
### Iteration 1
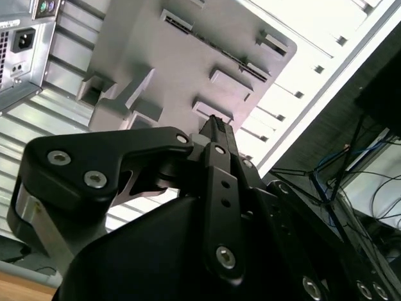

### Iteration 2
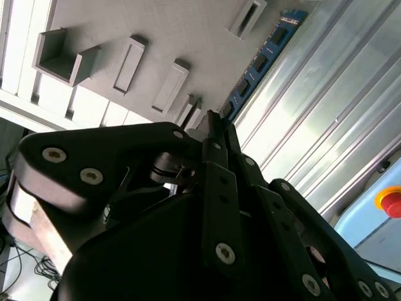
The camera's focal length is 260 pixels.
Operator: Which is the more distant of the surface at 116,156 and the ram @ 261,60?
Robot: The ram @ 261,60.
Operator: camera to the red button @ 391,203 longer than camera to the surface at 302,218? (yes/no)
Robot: Yes.
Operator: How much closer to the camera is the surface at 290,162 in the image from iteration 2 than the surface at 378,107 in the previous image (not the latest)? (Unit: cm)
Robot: 74.9 cm.
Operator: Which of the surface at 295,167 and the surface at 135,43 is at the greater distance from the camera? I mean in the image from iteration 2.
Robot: The surface at 295,167.
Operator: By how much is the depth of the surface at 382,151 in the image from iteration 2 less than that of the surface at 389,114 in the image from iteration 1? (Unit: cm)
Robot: 70.2 cm.
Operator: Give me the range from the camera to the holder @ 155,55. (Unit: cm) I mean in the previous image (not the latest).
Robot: 31.5 cm.
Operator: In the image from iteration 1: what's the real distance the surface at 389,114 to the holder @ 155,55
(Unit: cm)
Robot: 107.3 cm.
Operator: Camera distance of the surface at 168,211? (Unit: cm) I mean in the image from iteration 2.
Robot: 7.9 cm.
